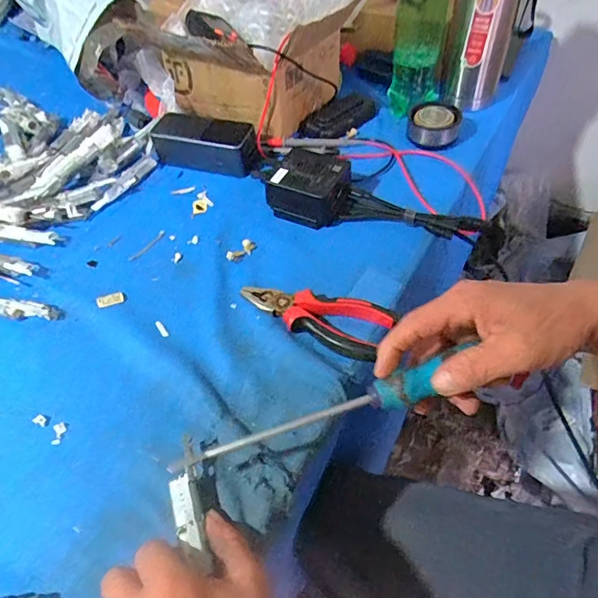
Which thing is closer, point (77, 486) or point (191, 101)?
point (77, 486)

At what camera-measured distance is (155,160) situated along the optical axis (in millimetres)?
629

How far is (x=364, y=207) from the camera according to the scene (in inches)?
20.79

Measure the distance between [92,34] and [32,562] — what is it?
62.5cm

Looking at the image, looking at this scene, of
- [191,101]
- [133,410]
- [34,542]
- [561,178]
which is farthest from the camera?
[561,178]

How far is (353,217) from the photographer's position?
532 millimetres

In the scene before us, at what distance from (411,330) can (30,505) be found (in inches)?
12.61

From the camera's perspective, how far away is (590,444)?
903 mm

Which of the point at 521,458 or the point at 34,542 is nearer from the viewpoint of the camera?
the point at 34,542

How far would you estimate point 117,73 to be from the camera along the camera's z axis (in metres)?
0.734

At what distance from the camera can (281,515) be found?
1.172 feet

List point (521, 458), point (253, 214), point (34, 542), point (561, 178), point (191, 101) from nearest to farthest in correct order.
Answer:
point (34, 542)
point (253, 214)
point (191, 101)
point (521, 458)
point (561, 178)

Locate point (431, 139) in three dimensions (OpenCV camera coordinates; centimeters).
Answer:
(16.9, -20.3, 60.0)

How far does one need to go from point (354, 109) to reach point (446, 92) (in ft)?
0.418

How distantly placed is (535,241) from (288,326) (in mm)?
793

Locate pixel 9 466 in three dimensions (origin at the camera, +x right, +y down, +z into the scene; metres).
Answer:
(-0.236, 0.137, 0.385)

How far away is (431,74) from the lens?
0.621 metres

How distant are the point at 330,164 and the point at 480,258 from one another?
639 millimetres

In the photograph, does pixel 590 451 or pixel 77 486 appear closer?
pixel 77 486

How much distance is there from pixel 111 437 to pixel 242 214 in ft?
0.930

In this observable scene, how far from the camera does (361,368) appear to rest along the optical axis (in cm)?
41.8

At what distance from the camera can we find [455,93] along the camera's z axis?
25.63 inches

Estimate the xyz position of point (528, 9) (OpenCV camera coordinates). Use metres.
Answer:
(0.291, -0.368, 0.598)
